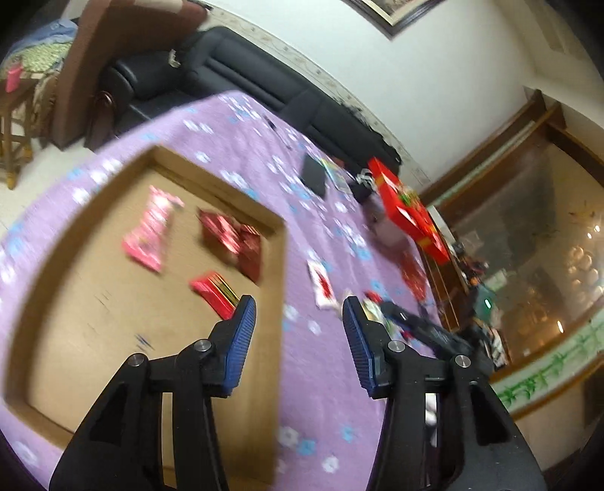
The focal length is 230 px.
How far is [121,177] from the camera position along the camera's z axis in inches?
7.04

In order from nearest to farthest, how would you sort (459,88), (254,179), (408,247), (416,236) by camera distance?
(254,179)
(416,236)
(408,247)
(459,88)

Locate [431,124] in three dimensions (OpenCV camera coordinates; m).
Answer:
(1.105, -1.025, 1.518)

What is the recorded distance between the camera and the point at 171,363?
0.069m

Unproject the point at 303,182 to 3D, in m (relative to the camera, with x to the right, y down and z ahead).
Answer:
(0.010, -0.143, 0.506)

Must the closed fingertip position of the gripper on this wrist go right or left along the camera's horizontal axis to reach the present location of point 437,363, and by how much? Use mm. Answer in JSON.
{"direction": "right", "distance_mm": 51}

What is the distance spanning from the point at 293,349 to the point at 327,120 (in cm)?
151.8

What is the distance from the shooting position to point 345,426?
8.93 inches

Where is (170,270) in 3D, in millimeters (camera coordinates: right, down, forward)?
(-125, 23, 201)

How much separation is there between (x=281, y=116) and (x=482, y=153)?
5.243 feet

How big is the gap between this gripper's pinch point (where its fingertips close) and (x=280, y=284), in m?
0.126

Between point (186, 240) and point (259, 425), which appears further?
point (186, 240)

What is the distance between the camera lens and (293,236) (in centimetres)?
37.2

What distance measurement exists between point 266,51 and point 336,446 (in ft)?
6.395

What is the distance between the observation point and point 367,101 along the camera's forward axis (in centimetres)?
147.1

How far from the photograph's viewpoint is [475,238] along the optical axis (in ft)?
4.427

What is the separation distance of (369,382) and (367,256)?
1.477ft

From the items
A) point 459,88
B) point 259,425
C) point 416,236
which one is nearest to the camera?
point 259,425

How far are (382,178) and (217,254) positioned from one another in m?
0.477

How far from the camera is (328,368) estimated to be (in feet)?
0.887

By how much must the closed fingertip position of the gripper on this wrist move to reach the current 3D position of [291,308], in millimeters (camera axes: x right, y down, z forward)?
(-9, 43, 159)

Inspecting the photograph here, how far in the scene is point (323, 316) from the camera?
12.63 inches

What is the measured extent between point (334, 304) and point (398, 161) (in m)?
1.725

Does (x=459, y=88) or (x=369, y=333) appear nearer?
(x=369, y=333)

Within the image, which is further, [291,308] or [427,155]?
[427,155]

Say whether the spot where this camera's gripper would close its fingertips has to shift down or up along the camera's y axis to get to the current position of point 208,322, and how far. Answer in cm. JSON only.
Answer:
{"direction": "down", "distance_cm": 3.7}

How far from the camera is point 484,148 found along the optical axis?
130.8 centimetres
